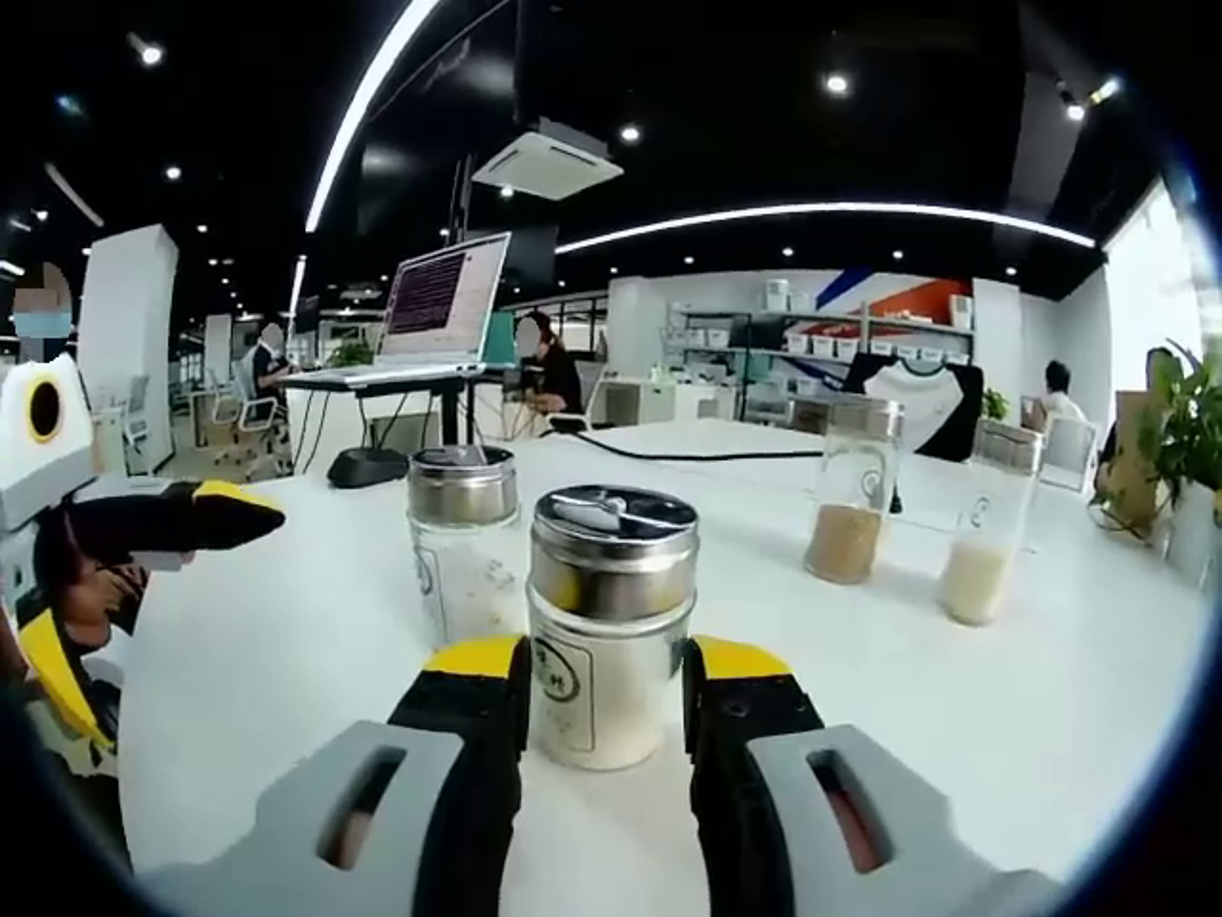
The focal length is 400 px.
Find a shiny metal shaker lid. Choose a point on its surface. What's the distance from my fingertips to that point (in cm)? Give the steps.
Where the fingertips would meet: pixel (640, 622), depth ≈ 12.8 cm
Shiny metal shaker lid: pixel (613, 549), depth ≈ 8.2 cm
Ahead = object depth - fingertip depth = 8.2 - 12.8 = -4.6 cm
Right of the fingertips ≈ -1.0 cm
Down from the fingertips ≈ -3.7 cm
Straight-line distance = √(ahead² + right² + down²) = √((-4.6)² + (-1.0)² + (-3.7)²) = 6.0 cm
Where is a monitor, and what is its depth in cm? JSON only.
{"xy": [443, 291], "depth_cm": 66.2}
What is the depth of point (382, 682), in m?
0.128
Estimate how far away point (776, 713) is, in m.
0.064
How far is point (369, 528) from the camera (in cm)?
27.1
